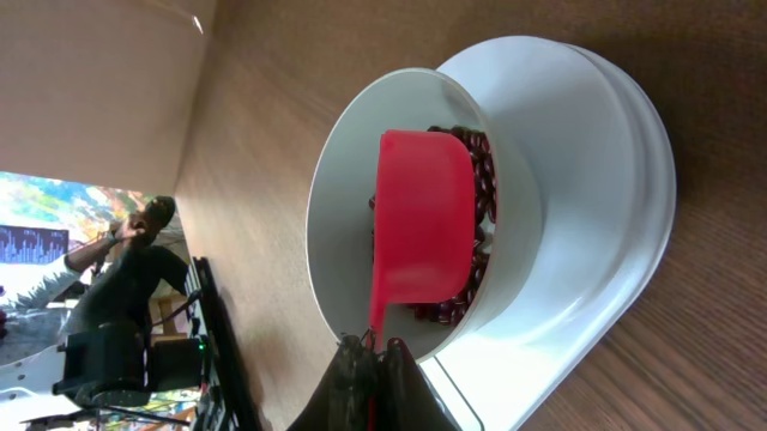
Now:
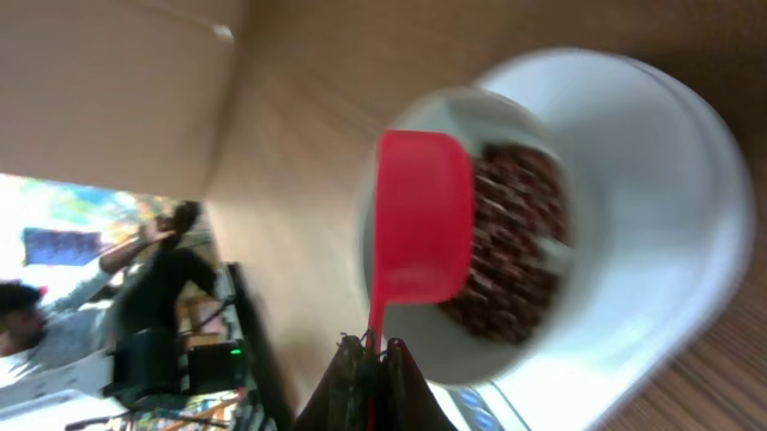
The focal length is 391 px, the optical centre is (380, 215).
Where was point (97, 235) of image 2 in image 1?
[64, 232]
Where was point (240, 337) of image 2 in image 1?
[204, 332]
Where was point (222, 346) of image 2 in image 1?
[185, 342]
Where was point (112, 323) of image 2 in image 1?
[78, 323]
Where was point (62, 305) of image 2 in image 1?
[24, 305]
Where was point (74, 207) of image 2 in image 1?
[40, 203]
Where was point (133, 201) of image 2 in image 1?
[104, 198]
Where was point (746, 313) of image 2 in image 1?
[671, 291]
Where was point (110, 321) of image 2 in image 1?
[77, 320]
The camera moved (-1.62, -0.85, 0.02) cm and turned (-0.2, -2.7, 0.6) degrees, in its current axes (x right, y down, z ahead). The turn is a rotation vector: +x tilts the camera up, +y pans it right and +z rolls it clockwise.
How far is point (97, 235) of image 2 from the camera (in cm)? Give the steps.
In image 1: (64, 232)
Lens distortion: small
Without the rotation = (64, 232) rotated by (0.2, 2.7, -0.6) degrees = (94, 233)
Disparity in x = 94 - 97 = -3 px, too small to triangulate
Depth by eye ≈ 223.4 cm
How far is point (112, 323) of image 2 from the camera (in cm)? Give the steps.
In image 1: (78, 323)
Lens distortion: small
Without the rotation = (78, 323) rotated by (0.2, 2.7, -0.6) degrees = (108, 321)
Disparity in x = 108 - 112 = -4 px, too small to triangulate
Depth by eye ≈ 140.3 cm
